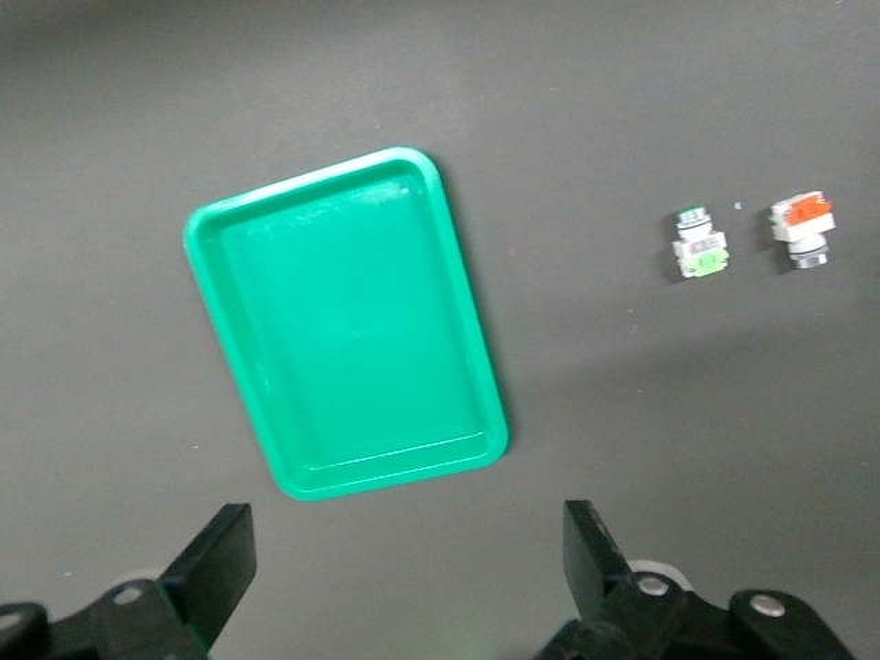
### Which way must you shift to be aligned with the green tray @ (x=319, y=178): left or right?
left

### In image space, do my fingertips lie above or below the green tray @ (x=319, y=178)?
below

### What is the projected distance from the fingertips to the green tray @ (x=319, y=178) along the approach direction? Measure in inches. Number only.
14

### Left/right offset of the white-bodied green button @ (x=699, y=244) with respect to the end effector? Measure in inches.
10 to the right

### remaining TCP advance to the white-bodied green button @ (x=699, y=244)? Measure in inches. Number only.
13

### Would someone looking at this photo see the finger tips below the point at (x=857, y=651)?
no

